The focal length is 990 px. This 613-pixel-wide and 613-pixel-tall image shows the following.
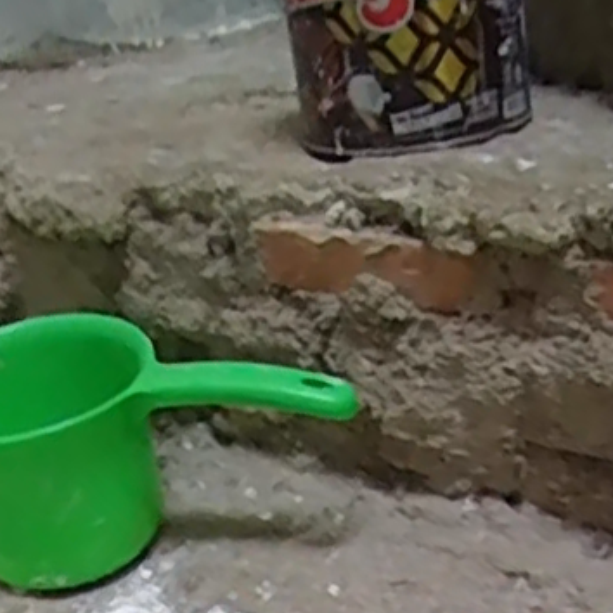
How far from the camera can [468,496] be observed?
57.4cm

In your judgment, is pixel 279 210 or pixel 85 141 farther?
pixel 85 141

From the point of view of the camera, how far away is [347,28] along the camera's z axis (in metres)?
0.561

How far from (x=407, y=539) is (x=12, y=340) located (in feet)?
0.888

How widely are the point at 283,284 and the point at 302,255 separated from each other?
2.5 centimetres

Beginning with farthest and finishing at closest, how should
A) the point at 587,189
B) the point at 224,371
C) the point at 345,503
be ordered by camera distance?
the point at 345,503 → the point at 224,371 → the point at 587,189

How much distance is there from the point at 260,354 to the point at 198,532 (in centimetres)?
12.0

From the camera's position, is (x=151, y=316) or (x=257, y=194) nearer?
(x=257, y=194)

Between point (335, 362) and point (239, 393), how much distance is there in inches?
2.87

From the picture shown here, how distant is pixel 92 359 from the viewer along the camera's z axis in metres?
0.593

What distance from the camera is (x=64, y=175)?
62.9cm

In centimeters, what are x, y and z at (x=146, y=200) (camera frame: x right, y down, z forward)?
(-9.6, -6.4, 60.6)

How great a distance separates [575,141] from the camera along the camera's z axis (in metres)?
0.574

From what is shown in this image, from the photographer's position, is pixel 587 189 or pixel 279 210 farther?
pixel 279 210

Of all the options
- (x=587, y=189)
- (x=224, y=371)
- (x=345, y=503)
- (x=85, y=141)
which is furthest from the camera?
(x=85, y=141)

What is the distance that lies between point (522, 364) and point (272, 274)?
0.156 m

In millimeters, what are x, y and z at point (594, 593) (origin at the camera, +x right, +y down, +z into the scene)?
(157, 156, 532)

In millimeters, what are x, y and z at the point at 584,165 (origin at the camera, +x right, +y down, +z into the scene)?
(146, -74, 520)

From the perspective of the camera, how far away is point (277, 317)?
1.943ft

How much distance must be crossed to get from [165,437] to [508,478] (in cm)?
24.0

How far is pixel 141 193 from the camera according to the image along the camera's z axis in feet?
1.993

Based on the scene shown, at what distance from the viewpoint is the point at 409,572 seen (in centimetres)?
56.3

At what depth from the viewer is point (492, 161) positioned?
0.557 m
